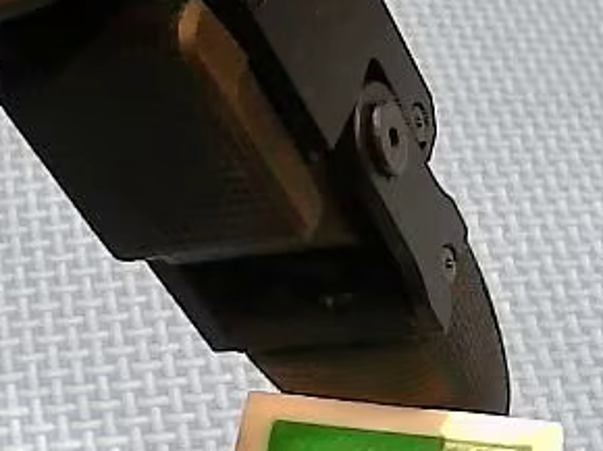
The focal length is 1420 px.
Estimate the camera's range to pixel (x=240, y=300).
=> Somewhere near 13.9 cm.
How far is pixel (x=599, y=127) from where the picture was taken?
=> Its depth is about 30.1 cm.
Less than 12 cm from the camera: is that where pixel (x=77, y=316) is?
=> no
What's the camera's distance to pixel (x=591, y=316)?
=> Estimated at 26.0 cm.
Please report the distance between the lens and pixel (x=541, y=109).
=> Pixel (x=541, y=109) sits about 30.2 cm away.
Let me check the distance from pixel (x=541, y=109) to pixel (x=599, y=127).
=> Looks like 1.3 cm.
